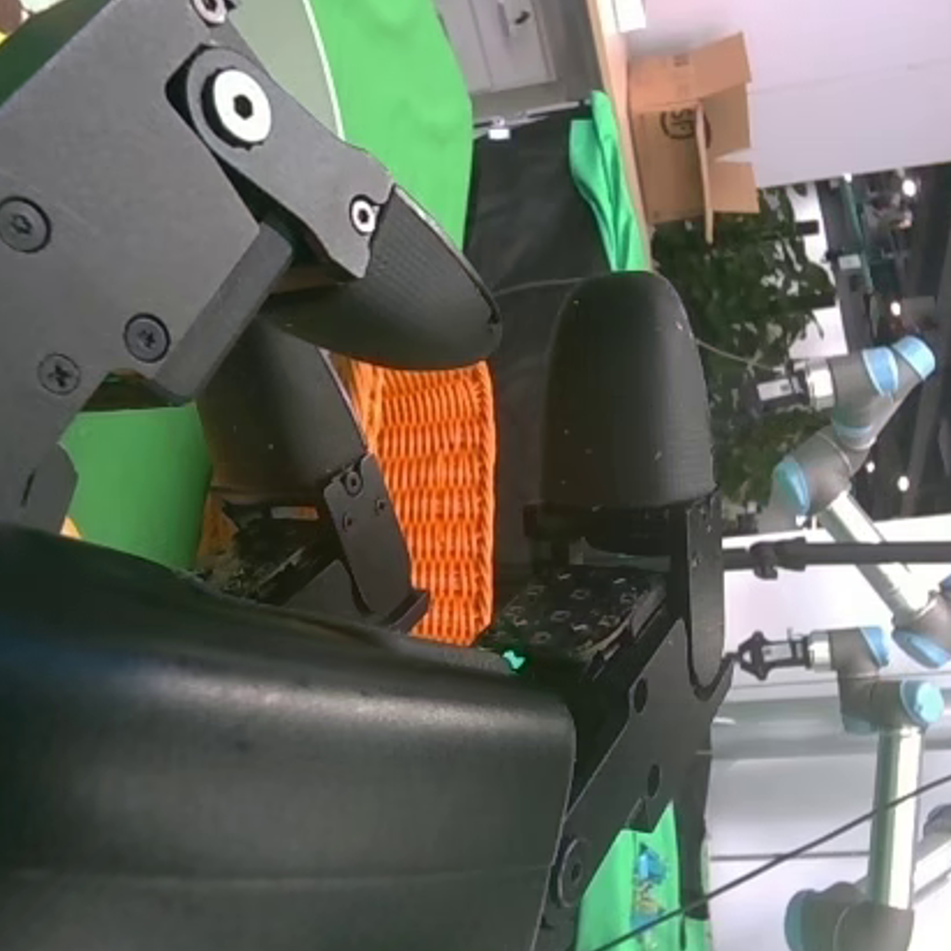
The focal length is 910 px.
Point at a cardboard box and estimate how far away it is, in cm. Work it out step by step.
Location: (690, 96)
Edges: (687, 55), (698, 217)
Apparent size = √((698 − 687)² + (217 − 55)²) = 162 px
Actual size ≈ 45.2 cm
Depth = focal length × actual size / apparent size = 910 × 45.2 / 162 = 253.9 cm
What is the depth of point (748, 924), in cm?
194.8
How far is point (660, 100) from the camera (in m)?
2.54
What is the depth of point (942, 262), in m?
6.17
